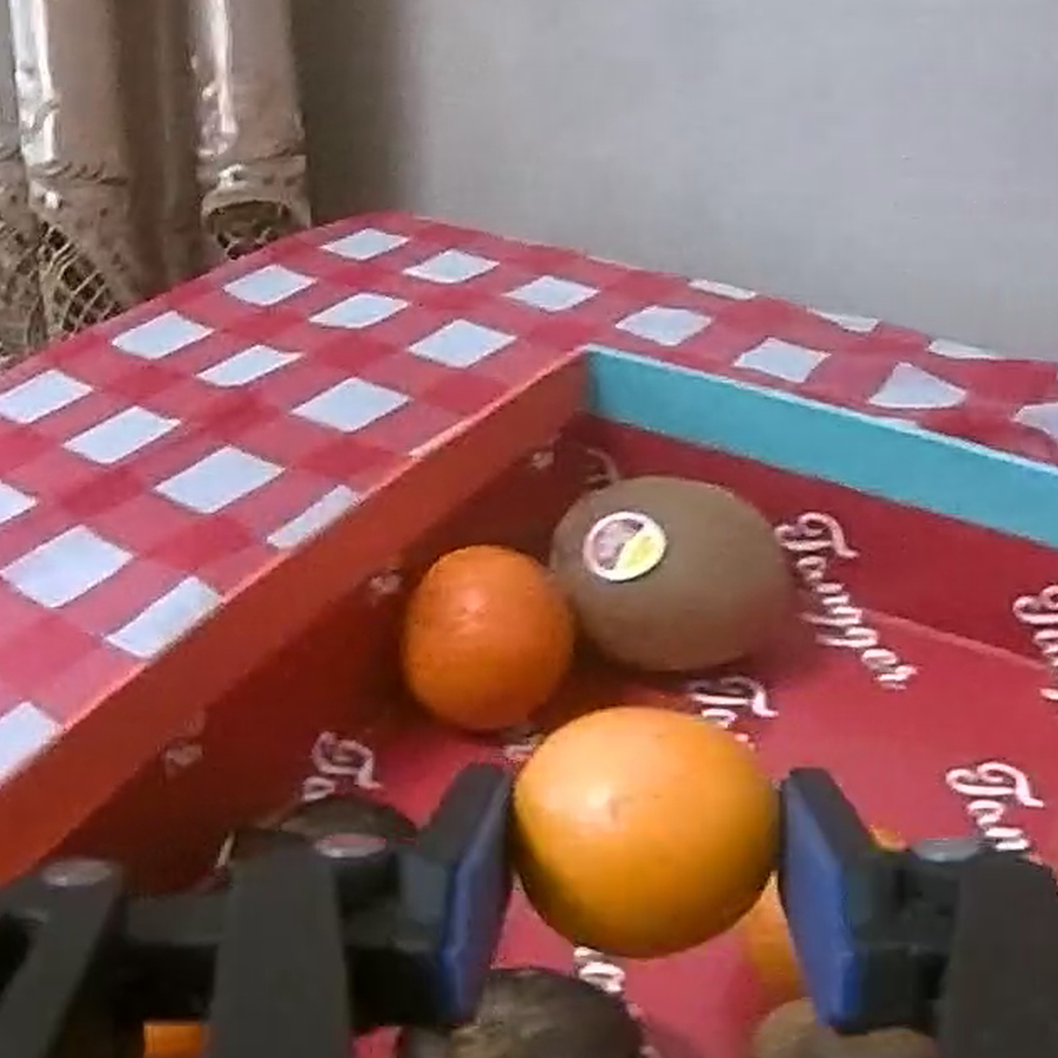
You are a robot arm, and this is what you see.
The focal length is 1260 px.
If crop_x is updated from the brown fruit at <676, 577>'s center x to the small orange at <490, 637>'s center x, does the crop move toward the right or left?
left
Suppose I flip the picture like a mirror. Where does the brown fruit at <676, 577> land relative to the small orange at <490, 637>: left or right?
left
